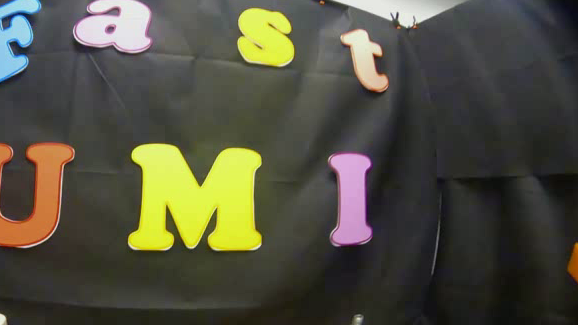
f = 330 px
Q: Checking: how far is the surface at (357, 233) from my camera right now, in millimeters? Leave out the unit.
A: 976
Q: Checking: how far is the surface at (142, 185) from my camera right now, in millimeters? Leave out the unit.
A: 723
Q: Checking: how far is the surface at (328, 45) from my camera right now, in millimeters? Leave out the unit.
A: 1059
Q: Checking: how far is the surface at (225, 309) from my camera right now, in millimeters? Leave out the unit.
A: 754
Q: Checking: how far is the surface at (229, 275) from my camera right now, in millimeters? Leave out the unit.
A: 780
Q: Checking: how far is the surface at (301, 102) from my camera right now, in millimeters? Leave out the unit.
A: 977
